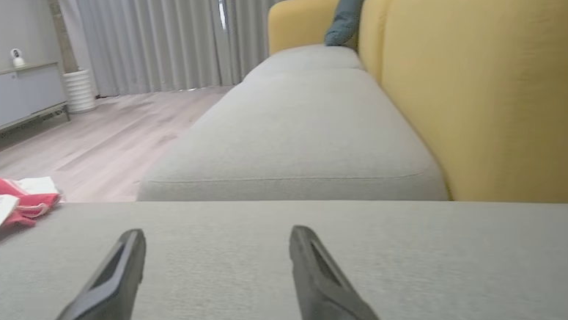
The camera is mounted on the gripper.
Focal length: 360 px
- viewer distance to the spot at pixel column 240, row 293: 0.28 meters
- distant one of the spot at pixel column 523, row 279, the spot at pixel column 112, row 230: The spot at pixel column 112, row 230
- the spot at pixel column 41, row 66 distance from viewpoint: 2.64 meters
